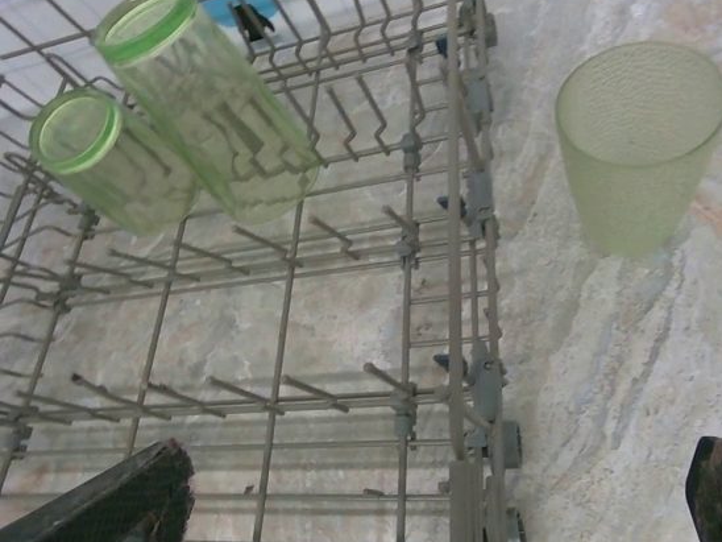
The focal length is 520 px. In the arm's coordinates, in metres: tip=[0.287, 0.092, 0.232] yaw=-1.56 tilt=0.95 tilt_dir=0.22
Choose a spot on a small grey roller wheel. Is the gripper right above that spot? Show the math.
Small grey roller wheel: pixel (517, 536)
Going straight down, the gripper lands at: (550, 513)
Gap right in the image: about -0.016 m
Gap up in the image: about -0.012 m
Image right, in the arm's axes = (cos(yaw), sin(yaw)) = (cos(-1.56), sin(-1.56)) = (0.011, -1.000)
Image up, in the arm's axes = (-sin(yaw), cos(yaw)) = (1.000, 0.011)
Move = gap right * image right + gap up * image up = -0.016 * (0.011, -1.000) + (-0.012) * (1.000, 0.011) = (-0.012, 0.016) m
New position = tip + move = (0.287, 0.092) + (-0.012, 0.016) = (0.275, 0.108) m
Distance to move = sqrt((-0.012)^2 + 0.016^2) = 0.02000 m
Lined up (within 0.02 m)? 0.02000 >= 0.02, so no
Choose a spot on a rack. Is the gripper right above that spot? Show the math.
Rack: pixel (340, 422)
Going straight down, the gripper lands at: (550, 513)
Gap right in the image: about -0.132 m
Gap up in the image: about 0.057 m
Image right, in the arm's axes = (cos(yaw), sin(yaw)) = (cos(-1.56), sin(-1.56)) = (0.011, -1.000)
Image up, in the arm's axes = (-sin(yaw), cos(yaw)) = (1.000, 0.011)
Move = gap right * image right + gap up * image up = -0.132 * (0.011, -1.000) + 0.057 * (1.000, 0.011) = (0.056, 0.133) m
New position = tip + move = (0.287, 0.092) + (0.056, 0.133) = (0.343, 0.225) m
Distance to move = sqrt(0.056^2 + 0.133^2) = 0.144 m
Lined up (within 0.02 m)? 0.144 >= 0.02, so no
